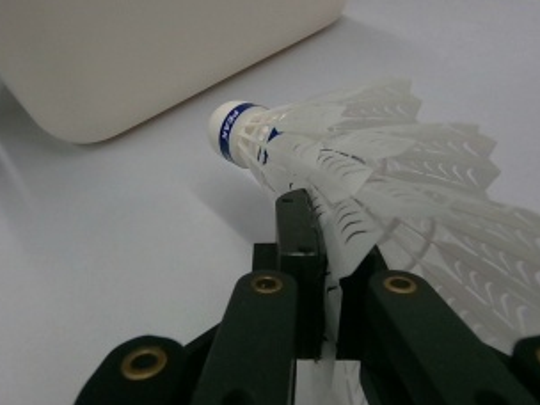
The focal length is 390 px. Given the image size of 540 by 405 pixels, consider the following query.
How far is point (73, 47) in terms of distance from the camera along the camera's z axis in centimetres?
18.3

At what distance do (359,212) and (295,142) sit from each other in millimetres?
36

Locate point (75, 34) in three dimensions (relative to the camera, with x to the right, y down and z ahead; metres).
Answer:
(-0.091, -0.078, 0.180)

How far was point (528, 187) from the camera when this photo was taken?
174 millimetres

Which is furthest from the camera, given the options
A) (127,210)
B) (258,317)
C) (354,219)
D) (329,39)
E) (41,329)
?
(329,39)

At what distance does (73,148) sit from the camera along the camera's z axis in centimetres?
23.2

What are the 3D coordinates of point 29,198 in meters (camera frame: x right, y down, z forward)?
(-0.127, -0.002, 0.206)

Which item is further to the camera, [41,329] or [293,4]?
[293,4]

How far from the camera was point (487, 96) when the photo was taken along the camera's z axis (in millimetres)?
223

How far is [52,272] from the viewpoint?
171 mm

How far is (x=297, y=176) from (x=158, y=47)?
0.144 metres

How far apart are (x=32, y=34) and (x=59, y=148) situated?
77 millimetres

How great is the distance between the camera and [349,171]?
0.330 feet

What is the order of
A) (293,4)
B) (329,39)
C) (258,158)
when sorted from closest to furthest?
(258,158) → (293,4) → (329,39)

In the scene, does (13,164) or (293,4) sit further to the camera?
(293,4)

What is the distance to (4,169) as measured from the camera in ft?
0.737

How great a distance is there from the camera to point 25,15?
166 millimetres

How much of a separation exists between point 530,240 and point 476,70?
165 millimetres

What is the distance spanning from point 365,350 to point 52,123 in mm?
206

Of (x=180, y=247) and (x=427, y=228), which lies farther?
(x=180, y=247)

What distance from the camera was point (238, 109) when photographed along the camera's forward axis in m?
0.149

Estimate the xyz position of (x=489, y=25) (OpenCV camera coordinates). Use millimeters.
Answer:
(163, -132, 280)

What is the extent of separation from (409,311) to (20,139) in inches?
10.31
